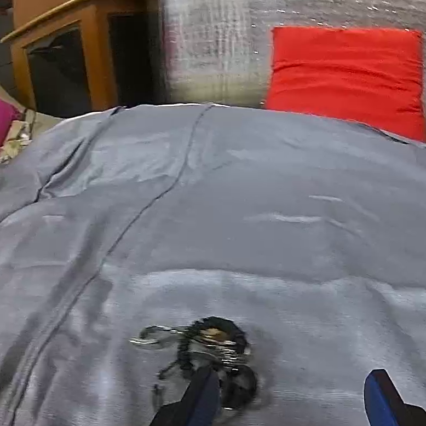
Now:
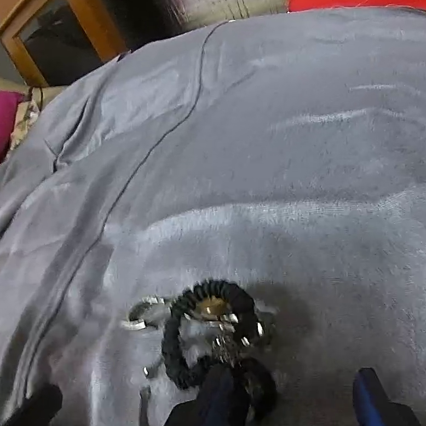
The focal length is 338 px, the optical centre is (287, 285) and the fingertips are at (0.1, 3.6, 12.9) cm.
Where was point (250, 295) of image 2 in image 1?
[242, 331]
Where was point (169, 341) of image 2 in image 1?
[182, 353]
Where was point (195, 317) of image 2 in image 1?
[199, 340]
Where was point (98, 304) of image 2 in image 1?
[99, 325]
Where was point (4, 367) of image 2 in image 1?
[6, 362]
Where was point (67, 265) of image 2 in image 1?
[71, 289]
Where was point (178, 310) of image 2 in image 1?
[187, 335]
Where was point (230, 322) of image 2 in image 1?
[226, 346]
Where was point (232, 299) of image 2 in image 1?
[229, 331]
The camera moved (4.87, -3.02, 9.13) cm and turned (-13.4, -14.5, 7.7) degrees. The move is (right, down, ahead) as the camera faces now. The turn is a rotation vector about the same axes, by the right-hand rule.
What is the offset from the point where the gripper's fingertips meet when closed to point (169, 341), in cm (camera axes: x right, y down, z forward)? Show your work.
In image 1: (182, 353)
Lens distortion: small
Without the rotation = (182, 353) rotated by (13.4, 14.5, -7.7) degrees = (276, 279)
Parallax in x = 276 - 169 = 107 px
Pixels from centre = 276 - 287 = -11 px
Depth = (focal length * move right - pixels from centre * move ahead) / parallax = (338 * 4.87 - (-11) * 9.13) / 107 = (1646.06 - (-100.43)) / 107 = 1746.49 / 107 = 16.3 cm
Right of the camera: about -6.0 cm
Down from the camera: about 2.9 cm
From the fingertips = (right, down, depth) - fingertips = (-6.0, 2.9, 16.3) - (0.1, 3.6, 12.9) = (-6.1, -0.7, 3.4) cm
Would the fingertips close on that exact spot? no
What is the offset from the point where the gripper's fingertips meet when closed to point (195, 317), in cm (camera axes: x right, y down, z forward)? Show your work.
In image 1: (199, 340)
Lens distortion: small
Without the rotation = (199, 340) rotated by (13.4, 14.5, -7.7) degrees = (290, 265)
Parallax in x = 290 - 195 = 95 px
Pixels from centre = 290 - 287 = 3 px
Depth = (focal length * move right - pixels from centre * move ahead) / parallax = (338 * 4.87 - 3 * 9.13) / 95 = (1646.06 - 27.39) / 95 = 1618.67 / 95 = 17.0 cm
Right of the camera: about -4.8 cm
Down from the camera: about 1.7 cm
From the fingertips = (right, down, depth) - fingertips = (-4.8, 1.7, 17.0) - (0.1, 3.6, 12.9) = (-4.9, -1.9, 4.1) cm
Would the fingertips close on that exact spot? no
